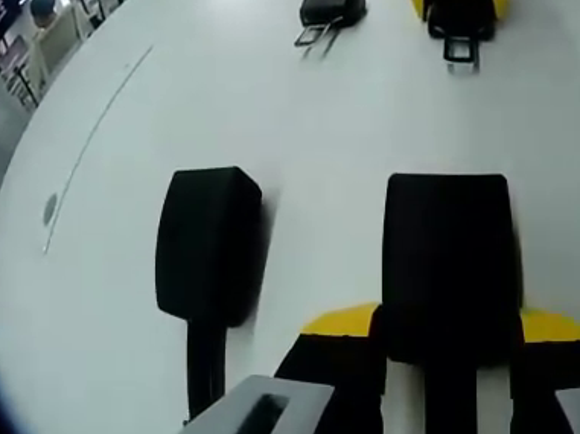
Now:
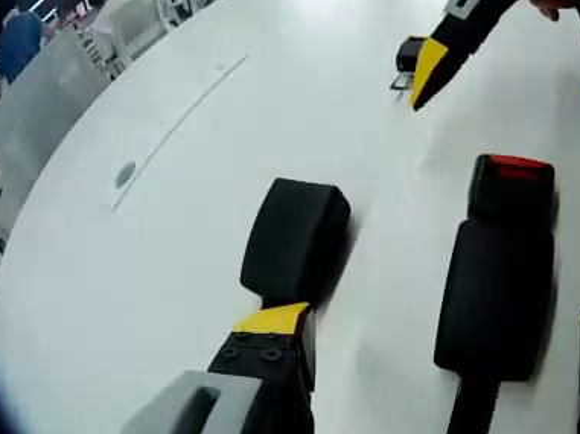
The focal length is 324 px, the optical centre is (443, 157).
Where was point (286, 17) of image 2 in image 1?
out of view
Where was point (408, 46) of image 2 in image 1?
out of view
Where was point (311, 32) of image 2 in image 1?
[214, 8]
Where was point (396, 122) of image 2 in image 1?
[307, 81]
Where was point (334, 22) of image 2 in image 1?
out of view
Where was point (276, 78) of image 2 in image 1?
[179, 62]
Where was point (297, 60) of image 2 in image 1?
[200, 39]
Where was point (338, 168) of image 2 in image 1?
[245, 145]
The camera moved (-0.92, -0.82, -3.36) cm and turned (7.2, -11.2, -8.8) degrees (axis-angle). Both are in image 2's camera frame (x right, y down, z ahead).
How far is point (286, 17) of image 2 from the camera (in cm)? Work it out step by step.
Match in image 1: out of view, so can't triangulate
Depth ~ 49.3 cm
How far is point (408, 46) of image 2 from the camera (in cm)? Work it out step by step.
Match in image 1: out of view, so can't triangulate
Depth ~ 30.5 cm
